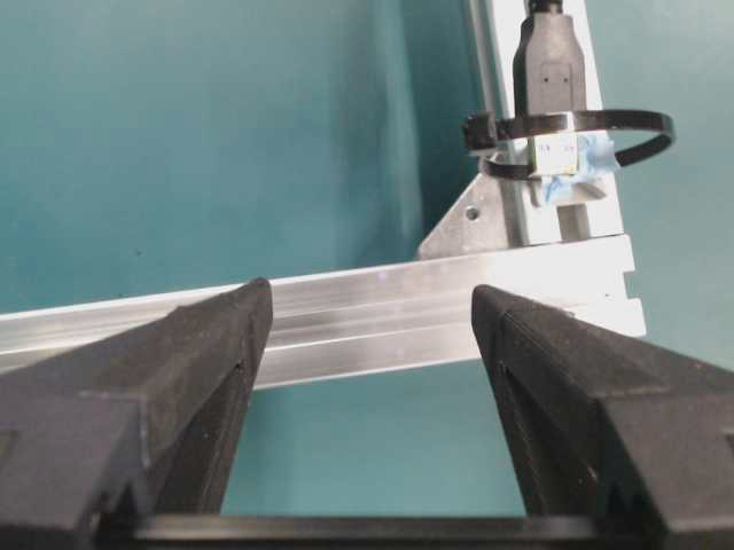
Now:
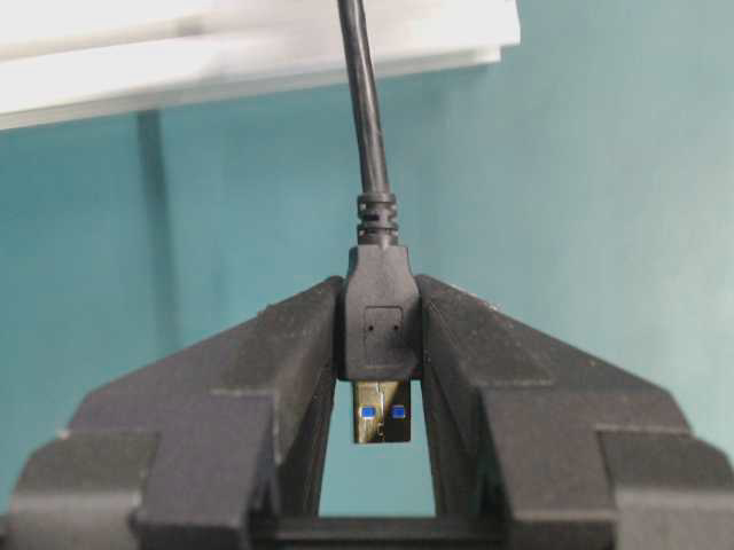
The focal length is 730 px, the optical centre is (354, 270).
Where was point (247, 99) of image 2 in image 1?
[366, 376]
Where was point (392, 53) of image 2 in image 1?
hidden
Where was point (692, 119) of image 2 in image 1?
out of view
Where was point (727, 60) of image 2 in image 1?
out of view
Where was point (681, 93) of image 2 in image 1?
out of view
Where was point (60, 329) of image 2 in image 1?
out of view
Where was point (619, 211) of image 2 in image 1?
out of view
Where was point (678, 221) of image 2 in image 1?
out of view
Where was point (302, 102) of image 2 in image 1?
[420, 379]
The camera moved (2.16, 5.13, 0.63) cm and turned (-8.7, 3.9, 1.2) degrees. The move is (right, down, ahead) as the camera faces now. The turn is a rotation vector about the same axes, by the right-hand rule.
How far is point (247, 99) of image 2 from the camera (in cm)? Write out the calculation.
In image 1: (366, 376)
Lens distortion: small
Corrected for the turn = (366, 376) rotated by (8.7, -3.9, -1.2) degrees = (317, 265)
Disparity in y = 265 − 99 = 166 px
Pixels from centre = 265 − 270 = -5 px
Depth = (focal length × move down − pixels from centre × move ahead) / disparity = (730 × 5.13 − (-5) × 0.63) / 166 = (3744.9 − (-3.15)) / 166 = 3748.05 / 166 = 22.6 cm
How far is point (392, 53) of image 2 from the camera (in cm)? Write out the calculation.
In image 1: hidden, so can't triangulate
Depth by eye ≈ 20.3 cm
